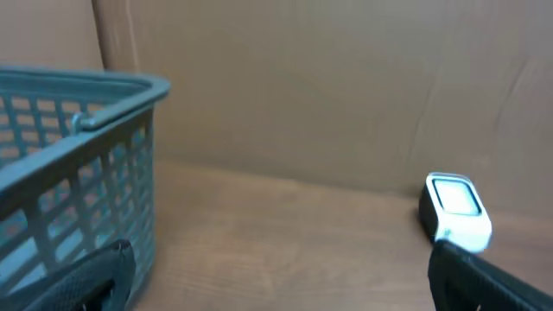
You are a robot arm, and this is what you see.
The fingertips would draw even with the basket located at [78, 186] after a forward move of 10.8 cm.
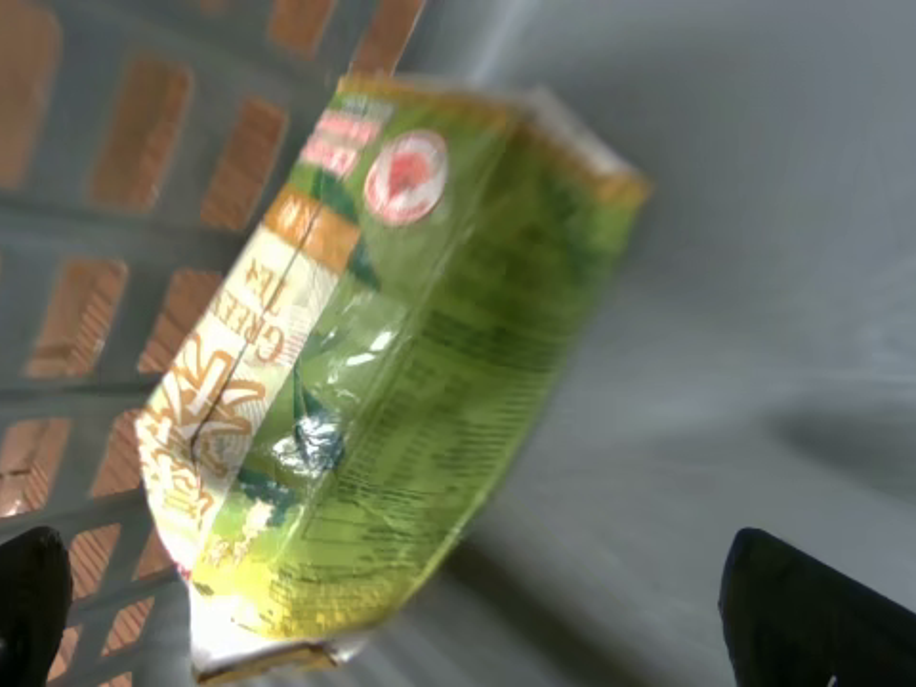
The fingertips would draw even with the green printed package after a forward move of 1.9 cm.
